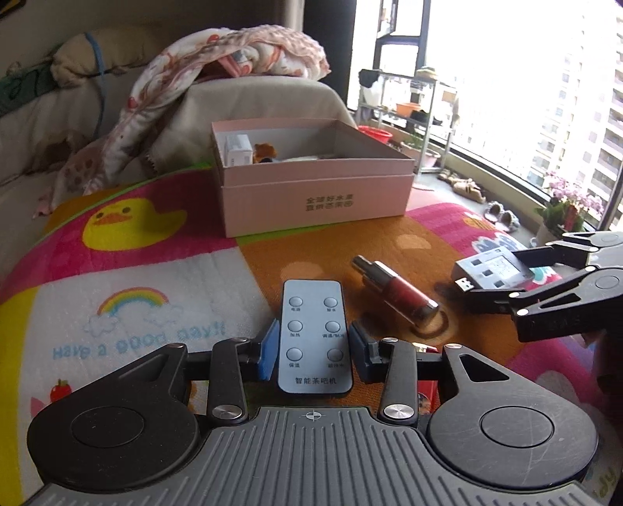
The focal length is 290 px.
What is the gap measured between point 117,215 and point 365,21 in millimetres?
3476

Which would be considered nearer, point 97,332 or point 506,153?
point 97,332

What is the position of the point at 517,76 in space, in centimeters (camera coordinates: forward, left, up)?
(148.6, -158.1, 138.4)

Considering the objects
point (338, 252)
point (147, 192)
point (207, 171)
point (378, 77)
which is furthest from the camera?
point (378, 77)

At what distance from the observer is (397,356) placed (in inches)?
3.42

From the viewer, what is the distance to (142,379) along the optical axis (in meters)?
0.07

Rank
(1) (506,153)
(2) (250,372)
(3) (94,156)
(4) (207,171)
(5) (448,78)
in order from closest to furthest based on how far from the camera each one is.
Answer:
(2) (250,372) → (4) (207,171) → (3) (94,156) → (5) (448,78) → (1) (506,153)

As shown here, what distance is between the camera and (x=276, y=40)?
389 millimetres

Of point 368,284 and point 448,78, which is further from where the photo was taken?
point 448,78

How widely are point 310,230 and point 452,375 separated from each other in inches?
8.36

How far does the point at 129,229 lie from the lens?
24.9cm

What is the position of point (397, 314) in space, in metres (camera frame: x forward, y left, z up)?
(0.194, -0.060, -0.040)

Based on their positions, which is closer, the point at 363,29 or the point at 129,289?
the point at 129,289

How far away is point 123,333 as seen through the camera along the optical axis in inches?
6.03

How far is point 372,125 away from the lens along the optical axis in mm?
2710

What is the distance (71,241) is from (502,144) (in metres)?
2.55

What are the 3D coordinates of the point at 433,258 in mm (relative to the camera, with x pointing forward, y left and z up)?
(252, -112, -1)

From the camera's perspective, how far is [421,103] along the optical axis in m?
2.11

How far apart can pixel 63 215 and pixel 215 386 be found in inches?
14.80

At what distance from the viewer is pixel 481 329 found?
7.24 inches

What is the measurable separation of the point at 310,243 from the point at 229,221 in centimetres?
7.3

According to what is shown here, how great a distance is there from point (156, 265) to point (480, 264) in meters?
0.27

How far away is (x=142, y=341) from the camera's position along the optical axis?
15.2 cm
